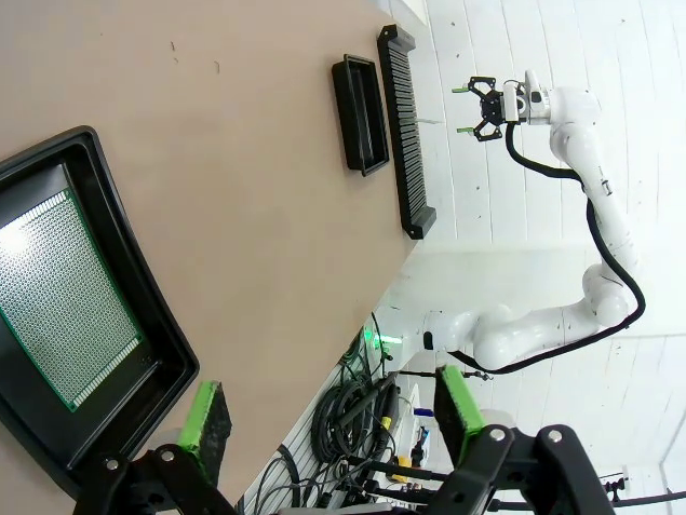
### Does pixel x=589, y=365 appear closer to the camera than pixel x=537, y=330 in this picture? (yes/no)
No.

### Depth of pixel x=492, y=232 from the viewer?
198.5 cm.

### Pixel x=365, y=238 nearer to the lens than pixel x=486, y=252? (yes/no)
Yes.

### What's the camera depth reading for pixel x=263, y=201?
39.0 cm.

